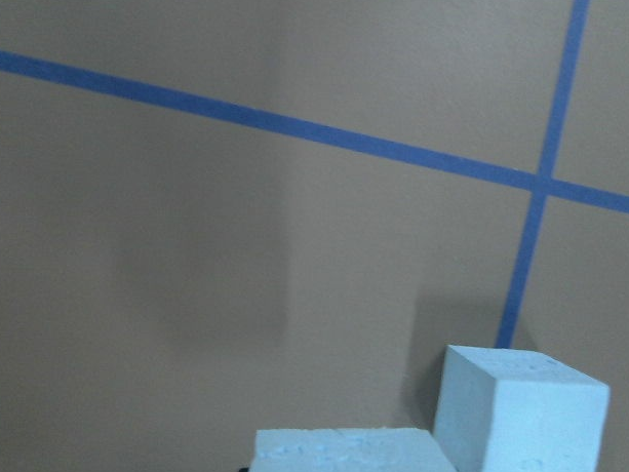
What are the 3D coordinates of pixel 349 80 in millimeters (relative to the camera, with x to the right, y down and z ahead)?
(19, -85, 260)

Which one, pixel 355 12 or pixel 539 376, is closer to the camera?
pixel 539 376

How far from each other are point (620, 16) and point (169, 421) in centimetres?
34.6

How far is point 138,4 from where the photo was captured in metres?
0.245

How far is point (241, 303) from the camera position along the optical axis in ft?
0.854

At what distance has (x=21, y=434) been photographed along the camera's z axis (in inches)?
9.83

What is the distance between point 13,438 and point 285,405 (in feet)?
0.472

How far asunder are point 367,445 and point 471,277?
6.24 inches

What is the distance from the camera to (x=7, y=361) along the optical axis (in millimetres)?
247

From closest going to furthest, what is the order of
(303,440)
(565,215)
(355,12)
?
1. (303,440)
2. (355,12)
3. (565,215)

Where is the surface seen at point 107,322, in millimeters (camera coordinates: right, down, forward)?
(-110, 46, 252)

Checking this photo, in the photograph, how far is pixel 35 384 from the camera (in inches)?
9.81

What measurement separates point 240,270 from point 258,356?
1.92 inches

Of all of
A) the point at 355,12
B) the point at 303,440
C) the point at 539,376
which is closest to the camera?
the point at 303,440

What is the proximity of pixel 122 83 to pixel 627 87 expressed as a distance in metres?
0.287

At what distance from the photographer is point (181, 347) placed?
0.257 m

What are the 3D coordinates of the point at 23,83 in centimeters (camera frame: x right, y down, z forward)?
(-14.8, -7.7, 24.0)

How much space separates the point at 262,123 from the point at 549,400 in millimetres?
197

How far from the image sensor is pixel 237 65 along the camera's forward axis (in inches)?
9.94

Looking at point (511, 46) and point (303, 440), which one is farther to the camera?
point (511, 46)

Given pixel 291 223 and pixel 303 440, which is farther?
pixel 291 223

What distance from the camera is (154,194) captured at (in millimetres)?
251

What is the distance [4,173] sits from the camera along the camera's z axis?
241 mm
